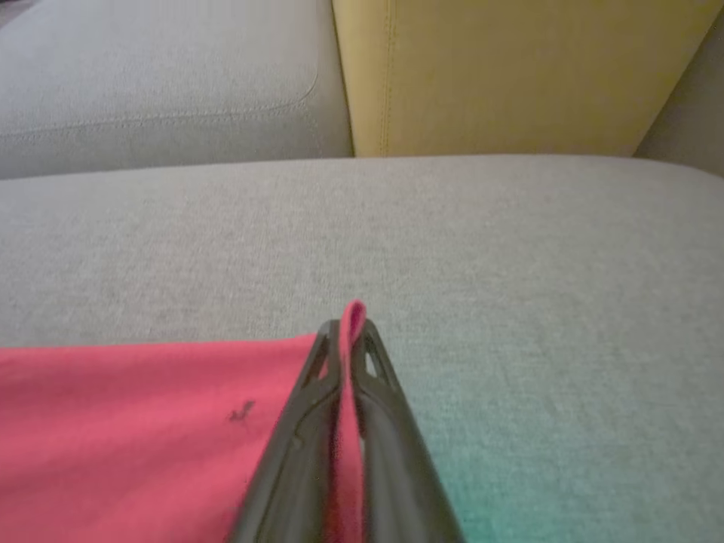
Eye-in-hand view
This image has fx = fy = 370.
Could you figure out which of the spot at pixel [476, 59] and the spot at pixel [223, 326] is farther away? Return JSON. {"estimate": "spot at pixel [476, 59]"}
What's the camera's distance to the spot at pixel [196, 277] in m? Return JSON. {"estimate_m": 0.175}
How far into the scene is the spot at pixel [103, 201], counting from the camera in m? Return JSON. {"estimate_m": 0.226}
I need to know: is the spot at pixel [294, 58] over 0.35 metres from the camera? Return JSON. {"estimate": true}
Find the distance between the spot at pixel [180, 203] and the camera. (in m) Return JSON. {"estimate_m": 0.224}
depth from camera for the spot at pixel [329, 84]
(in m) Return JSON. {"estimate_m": 0.457}
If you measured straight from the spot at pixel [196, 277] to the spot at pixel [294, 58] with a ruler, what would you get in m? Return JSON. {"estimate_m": 0.381}
